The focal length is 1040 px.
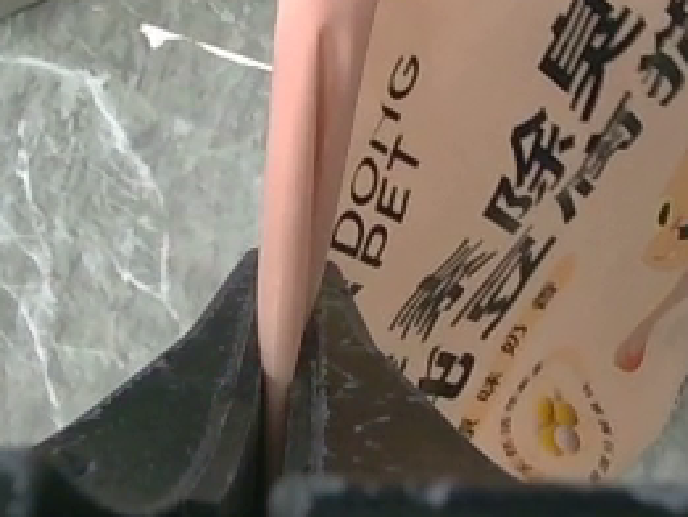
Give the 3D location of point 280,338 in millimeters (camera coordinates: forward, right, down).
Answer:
(108, -7, 8)

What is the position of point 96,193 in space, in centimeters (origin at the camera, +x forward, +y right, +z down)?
(47.8, -11.5, -3.0)

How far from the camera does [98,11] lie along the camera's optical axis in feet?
1.62

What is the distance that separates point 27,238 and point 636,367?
1.013 ft

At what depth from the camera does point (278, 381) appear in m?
0.10

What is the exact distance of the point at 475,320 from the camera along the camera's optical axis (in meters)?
0.20

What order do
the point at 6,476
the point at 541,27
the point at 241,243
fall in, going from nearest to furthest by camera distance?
the point at 6,476, the point at 541,27, the point at 241,243

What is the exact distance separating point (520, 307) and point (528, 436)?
0.04 metres

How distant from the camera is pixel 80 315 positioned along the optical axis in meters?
0.47

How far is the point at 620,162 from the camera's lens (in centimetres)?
22.0

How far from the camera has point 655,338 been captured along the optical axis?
0.29 m

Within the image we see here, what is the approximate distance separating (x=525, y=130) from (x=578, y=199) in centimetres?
3.4

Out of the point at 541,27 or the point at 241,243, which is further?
the point at 241,243

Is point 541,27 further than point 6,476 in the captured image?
Yes

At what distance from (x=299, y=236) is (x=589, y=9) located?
10.1cm

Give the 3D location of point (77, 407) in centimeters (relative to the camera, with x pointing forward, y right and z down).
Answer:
(46.5, -11.8, 6.5)

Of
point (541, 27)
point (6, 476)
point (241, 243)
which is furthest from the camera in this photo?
point (241, 243)

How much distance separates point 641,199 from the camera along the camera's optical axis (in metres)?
0.24

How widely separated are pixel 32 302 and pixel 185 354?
401 millimetres

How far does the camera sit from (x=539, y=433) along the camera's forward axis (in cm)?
25.1

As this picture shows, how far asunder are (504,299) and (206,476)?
5.47 inches

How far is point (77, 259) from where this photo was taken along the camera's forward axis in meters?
0.48
